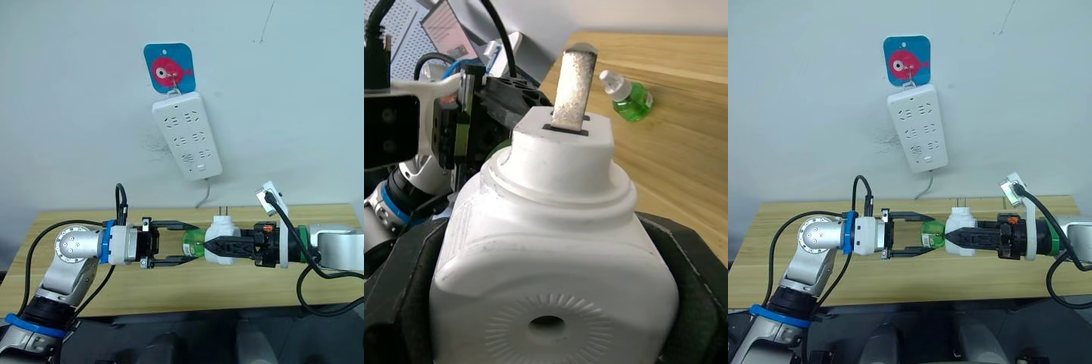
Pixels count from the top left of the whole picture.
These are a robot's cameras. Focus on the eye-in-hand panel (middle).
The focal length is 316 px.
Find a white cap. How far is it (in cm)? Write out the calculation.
Pixel: (615, 83)
Endpoints: (602, 71), (627, 96)
Apparent size = √((627 − 602)² + (96 − 71)²) = 35 px
True size ≈ 4.4 cm
Depth = focal length × true size ÷ apparent size = 316 × 4.4 ÷ 35 = 39.7 cm
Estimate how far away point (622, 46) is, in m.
0.494
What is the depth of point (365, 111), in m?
0.160
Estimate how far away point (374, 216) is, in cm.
31.5
